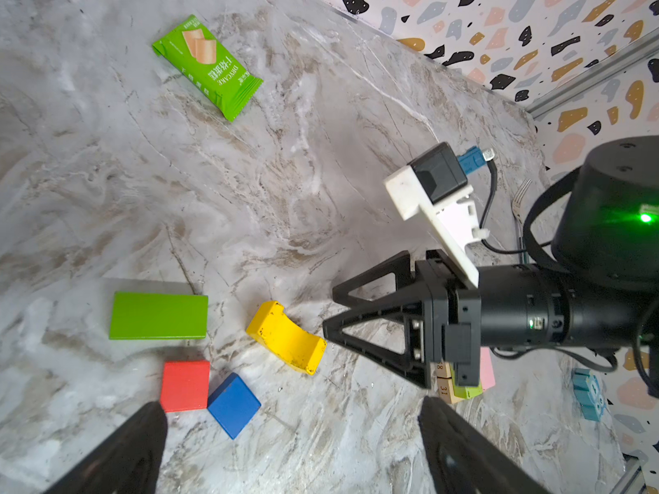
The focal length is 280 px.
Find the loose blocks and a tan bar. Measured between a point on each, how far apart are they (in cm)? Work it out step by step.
Loose blocks: at (185, 385), depth ≈ 19.0 cm
Tan bar: at (444, 387), depth ≈ 31.8 cm
Offset across the image ≈ 25.3 cm
Depth offset = 31.8 − 19.0 = 12.8 cm
Total distance = √(offset across the image² + depth offset²) = √(25.3² + 12.8²) = 28.4 cm
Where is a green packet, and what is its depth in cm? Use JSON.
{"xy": [207, 64], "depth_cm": 24.6}
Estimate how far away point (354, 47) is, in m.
0.38
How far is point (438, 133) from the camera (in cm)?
43.3
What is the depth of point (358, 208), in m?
0.32
